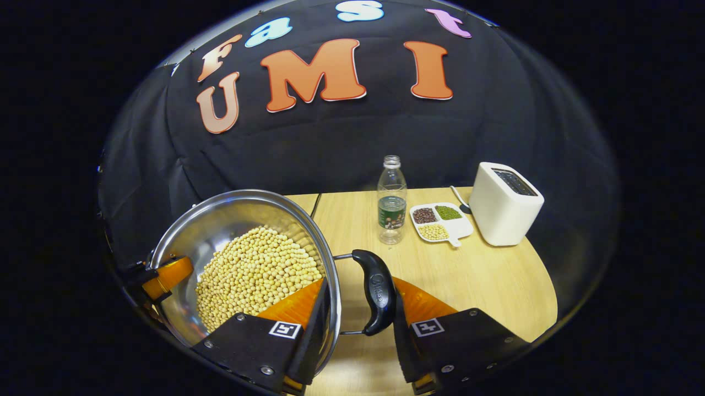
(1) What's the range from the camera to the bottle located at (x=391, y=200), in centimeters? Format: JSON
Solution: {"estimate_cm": 33.5}
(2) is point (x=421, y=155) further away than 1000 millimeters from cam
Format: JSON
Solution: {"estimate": false}
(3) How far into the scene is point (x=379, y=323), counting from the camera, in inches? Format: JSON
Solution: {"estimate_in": 3.3}
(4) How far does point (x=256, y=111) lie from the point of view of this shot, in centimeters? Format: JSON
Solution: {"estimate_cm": 47.9}
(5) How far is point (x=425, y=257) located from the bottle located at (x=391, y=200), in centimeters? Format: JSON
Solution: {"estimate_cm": 16.7}
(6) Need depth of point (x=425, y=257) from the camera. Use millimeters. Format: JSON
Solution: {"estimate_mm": 349}
